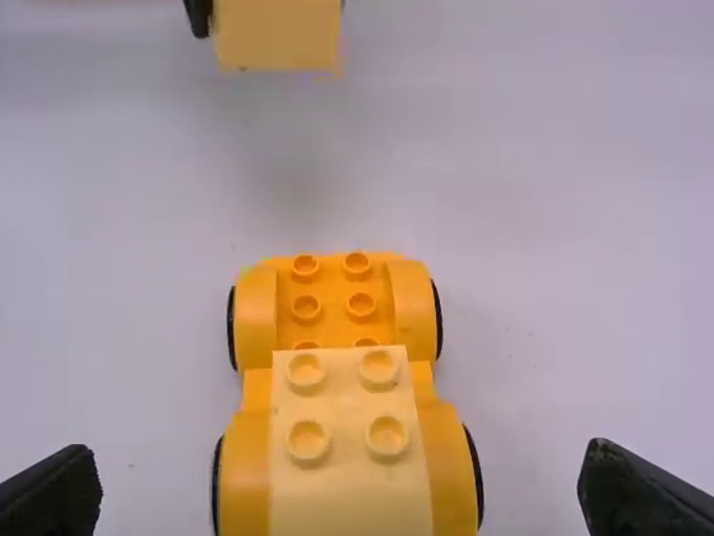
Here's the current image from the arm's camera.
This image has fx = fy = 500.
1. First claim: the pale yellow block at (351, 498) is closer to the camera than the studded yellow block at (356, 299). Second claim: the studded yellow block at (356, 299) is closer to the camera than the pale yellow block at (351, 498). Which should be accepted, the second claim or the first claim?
the first claim
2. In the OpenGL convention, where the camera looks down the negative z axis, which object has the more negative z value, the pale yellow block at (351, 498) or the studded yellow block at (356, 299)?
the studded yellow block
